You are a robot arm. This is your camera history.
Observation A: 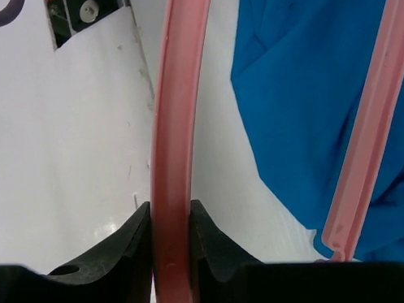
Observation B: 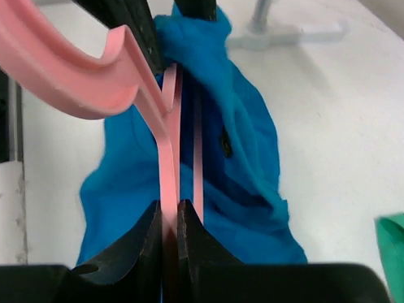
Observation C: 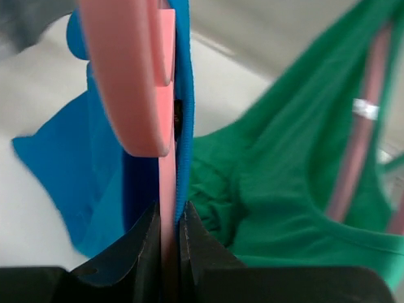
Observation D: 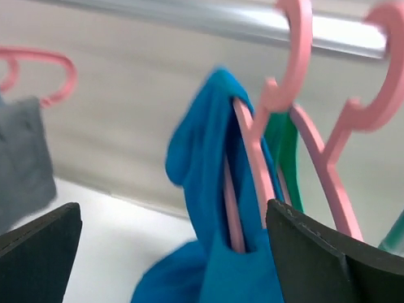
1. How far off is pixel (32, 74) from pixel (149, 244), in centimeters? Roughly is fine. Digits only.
50
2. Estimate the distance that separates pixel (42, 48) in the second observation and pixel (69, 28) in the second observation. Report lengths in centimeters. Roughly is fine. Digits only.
59
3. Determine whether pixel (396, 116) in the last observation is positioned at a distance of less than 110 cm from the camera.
yes
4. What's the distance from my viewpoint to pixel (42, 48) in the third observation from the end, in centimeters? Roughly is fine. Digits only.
7
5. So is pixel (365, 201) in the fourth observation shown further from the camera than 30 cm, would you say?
yes
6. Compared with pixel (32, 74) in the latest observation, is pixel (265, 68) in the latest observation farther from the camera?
no
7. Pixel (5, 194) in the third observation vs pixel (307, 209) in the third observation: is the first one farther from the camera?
yes
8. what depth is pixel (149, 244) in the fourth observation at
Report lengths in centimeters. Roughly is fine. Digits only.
77
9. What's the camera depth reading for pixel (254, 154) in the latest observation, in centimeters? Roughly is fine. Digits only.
25
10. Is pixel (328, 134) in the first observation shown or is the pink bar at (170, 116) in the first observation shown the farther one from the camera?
pixel (328, 134) in the first observation shown
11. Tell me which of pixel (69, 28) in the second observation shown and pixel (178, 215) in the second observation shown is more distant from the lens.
pixel (69, 28) in the second observation shown
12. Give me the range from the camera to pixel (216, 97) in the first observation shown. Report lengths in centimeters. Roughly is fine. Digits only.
35
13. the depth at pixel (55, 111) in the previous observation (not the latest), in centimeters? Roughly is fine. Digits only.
67
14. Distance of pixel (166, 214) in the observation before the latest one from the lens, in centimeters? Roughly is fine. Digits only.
12
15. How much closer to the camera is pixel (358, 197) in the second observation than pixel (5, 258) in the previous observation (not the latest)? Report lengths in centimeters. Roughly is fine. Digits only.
13
